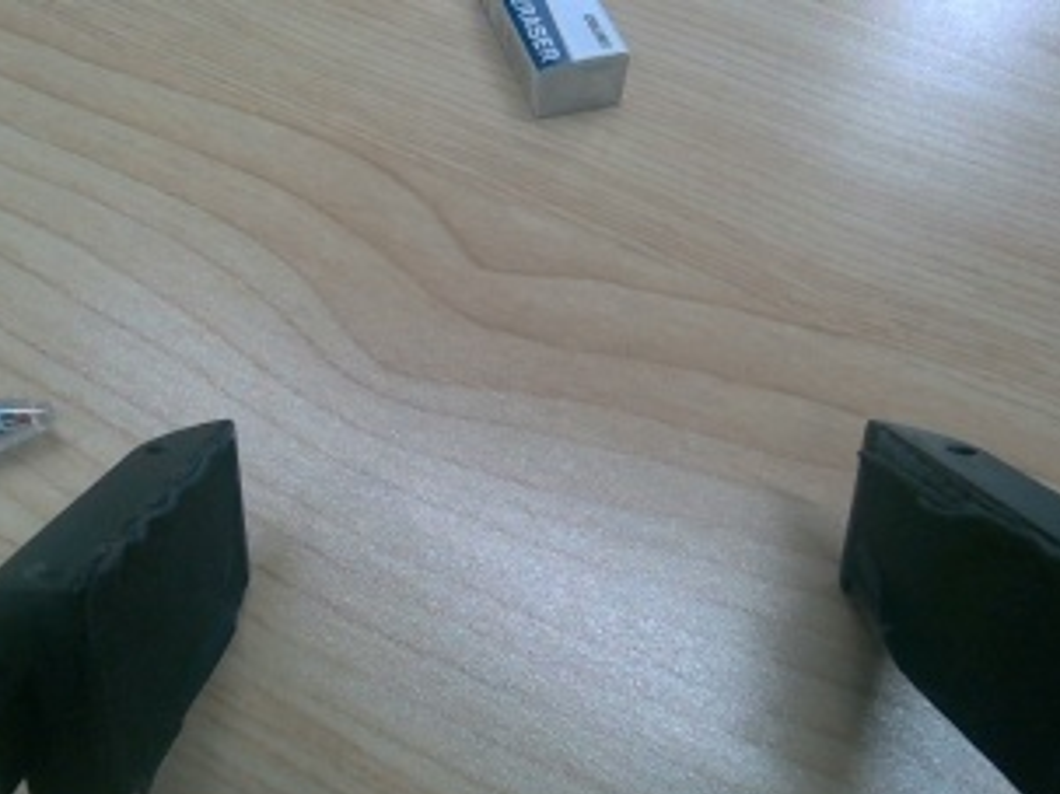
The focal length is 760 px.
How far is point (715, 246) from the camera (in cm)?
13.0
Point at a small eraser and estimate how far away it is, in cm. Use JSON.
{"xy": [564, 47], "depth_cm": 13.9}
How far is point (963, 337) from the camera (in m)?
0.121
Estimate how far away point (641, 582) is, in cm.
10.3
